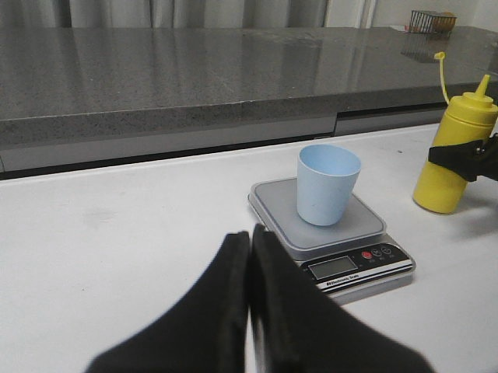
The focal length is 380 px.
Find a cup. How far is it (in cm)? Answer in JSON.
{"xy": [329, 167], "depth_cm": 49.3}
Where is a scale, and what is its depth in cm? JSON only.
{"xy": [353, 260], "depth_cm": 44.9}
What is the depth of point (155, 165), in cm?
63.4
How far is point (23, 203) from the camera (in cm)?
52.6
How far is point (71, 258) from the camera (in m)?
0.447
